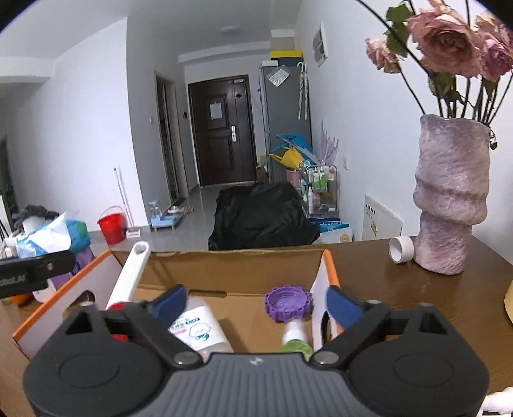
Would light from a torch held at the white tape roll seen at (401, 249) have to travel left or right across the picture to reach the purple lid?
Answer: Left
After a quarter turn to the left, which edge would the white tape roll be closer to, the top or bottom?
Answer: Top
